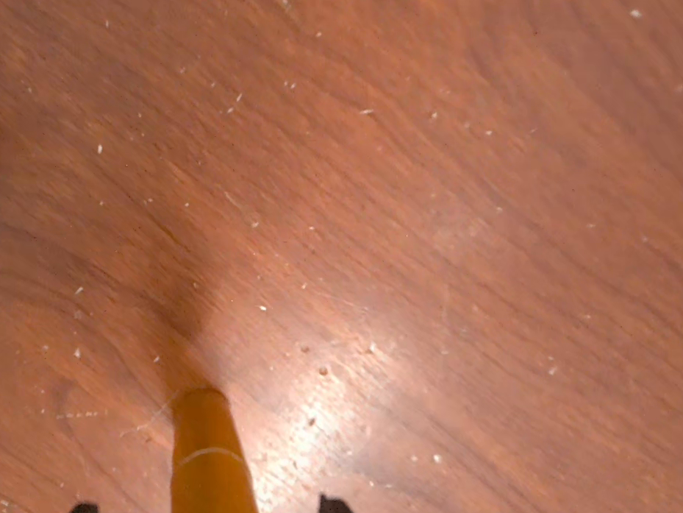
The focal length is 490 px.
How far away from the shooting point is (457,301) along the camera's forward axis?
17.3cm

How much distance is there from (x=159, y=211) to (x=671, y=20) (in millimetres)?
167

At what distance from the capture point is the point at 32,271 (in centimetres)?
12.6

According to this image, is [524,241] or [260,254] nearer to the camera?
[260,254]

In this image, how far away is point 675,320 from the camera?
0.658 feet

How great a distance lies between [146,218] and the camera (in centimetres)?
13.5

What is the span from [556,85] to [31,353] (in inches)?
6.95

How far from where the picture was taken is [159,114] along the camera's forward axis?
0.13m

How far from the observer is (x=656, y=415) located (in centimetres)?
20.5

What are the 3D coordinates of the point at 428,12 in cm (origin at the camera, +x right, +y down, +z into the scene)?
(2.4, -6.7, 15.5)

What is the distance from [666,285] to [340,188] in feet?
0.38

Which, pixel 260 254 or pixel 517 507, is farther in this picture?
pixel 517 507

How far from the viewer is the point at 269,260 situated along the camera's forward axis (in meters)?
0.15

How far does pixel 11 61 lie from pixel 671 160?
0.20 metres

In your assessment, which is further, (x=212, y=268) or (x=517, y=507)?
(x=517, y=507)

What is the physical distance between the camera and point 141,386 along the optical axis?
142 mm

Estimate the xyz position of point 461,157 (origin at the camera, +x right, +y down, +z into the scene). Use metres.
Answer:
(0.034, -0.029, 0.166)

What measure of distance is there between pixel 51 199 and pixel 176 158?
3.7 cm

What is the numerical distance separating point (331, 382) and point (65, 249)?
0.09m

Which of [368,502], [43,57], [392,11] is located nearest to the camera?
[43,57]

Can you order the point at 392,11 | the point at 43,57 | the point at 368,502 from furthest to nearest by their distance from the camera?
the point at 368,502
the point at 392,11
the point at 43,57

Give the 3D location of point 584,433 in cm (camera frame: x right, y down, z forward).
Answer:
(7.8, 5.5, 19.7)

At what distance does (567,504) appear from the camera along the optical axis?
7.85 inches
